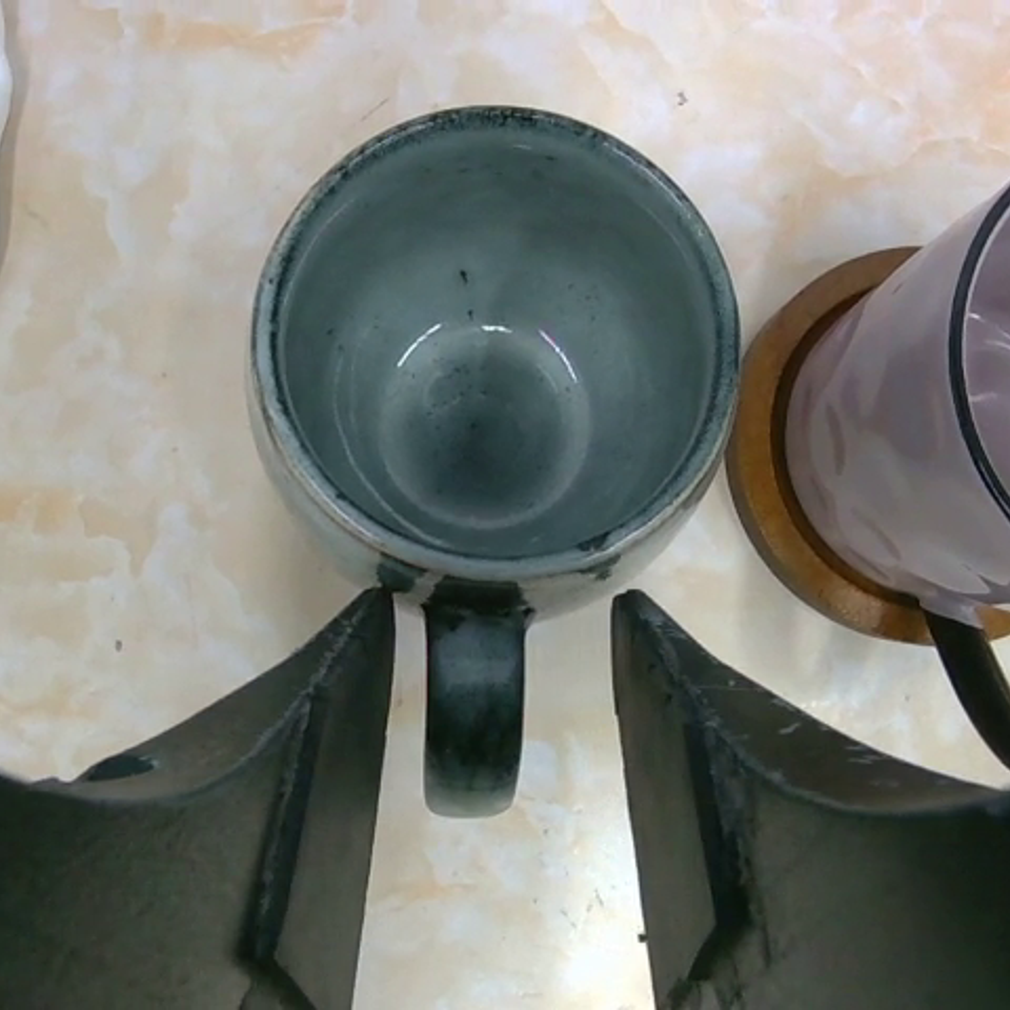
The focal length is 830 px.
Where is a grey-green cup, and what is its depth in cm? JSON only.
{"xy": [495, 346], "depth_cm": 16.9}
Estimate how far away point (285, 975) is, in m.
0.08
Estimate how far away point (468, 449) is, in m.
0.17
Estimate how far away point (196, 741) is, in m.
0.08
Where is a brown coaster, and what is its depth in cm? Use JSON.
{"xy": [870, 609], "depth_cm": 21.6}
